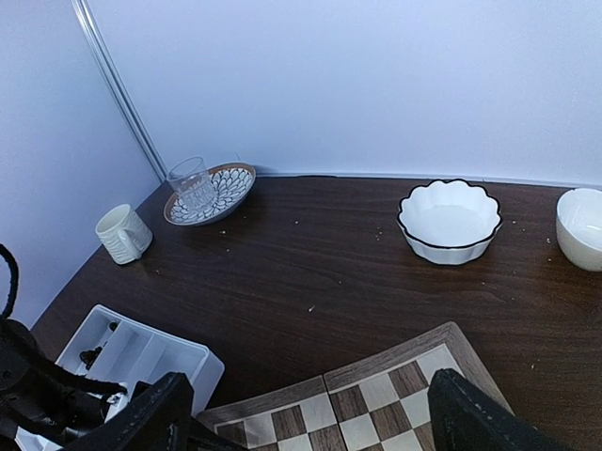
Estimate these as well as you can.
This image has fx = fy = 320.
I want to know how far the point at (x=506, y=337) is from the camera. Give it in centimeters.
Roughly 27.6 cm.
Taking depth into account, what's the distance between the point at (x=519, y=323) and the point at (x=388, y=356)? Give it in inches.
Around 6.1 in.
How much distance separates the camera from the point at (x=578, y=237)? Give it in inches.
It's roughly 12.1 in from the lens.
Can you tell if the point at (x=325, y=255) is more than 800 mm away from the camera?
No
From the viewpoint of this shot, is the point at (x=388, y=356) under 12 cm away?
No
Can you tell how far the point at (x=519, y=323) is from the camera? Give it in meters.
I'd estimate 0.281 m.
